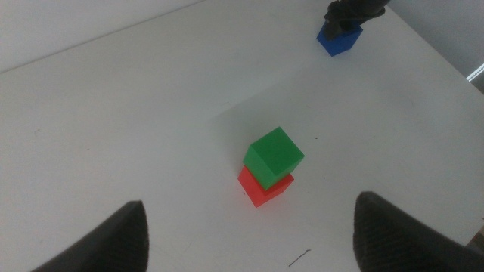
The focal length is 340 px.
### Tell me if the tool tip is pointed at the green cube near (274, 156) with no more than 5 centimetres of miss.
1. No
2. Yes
1

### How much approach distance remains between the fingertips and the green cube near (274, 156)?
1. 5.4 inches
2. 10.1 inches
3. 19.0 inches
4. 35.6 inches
2

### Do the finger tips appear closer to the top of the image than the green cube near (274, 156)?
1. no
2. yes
1

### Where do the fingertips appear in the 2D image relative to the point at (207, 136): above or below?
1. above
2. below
2

